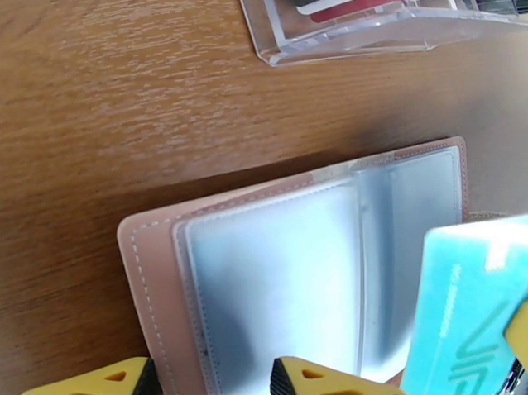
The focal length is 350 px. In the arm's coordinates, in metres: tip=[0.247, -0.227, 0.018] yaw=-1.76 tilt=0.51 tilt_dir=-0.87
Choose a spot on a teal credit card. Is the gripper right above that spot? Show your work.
Teal credit card: pixel (473, 306)
Where the gripper would land: (218, 355)
Gap right in the picture ≈ 0.069 m
Gap up in the picture ≈ 0.015 m
Picture right, in the arm's axes = (cos(yaw), sin(yaw)) = (cos(-1.76), sin(-1.76)) = (-0.188, -0.982)
Picture up, in the arm's axes = (-sin(yaw), cos(yaw)) = (0.982, -0.188)
Move = gap right × picture right + gap up × picture up = 0.069 × (-0.188, -0.982) + 0.015 × (0.982, -0.188) = (0.002, -0.071) m
New position = tip + move = (0.247, -0.227) + (0.002, -0.071) = (0.249, -0.298) m
Length of the move = √(0.002² + (-0.071)²) = 0.071 m
Lined up (within 0.02 m)? 0.071 ≥ 0.02, so no
